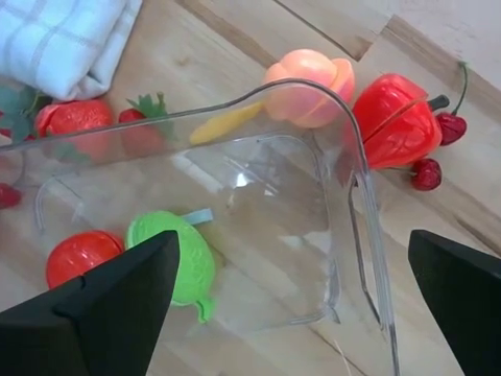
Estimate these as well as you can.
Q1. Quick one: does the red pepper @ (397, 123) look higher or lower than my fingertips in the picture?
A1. Higher

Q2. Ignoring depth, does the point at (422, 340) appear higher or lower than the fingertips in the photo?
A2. Lower

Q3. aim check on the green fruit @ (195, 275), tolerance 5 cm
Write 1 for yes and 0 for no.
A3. 0

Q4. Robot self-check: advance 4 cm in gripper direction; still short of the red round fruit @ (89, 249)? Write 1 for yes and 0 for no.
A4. 1

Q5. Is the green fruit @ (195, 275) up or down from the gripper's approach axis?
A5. Down

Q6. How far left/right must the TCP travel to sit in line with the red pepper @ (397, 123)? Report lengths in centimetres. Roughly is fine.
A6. Right by 6 cm

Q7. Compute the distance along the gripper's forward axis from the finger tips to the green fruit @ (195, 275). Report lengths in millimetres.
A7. Approx. 93 mm

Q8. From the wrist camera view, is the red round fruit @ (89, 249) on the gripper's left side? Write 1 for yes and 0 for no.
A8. 1

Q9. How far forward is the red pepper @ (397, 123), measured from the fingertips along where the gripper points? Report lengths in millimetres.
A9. Approx. 108 mm

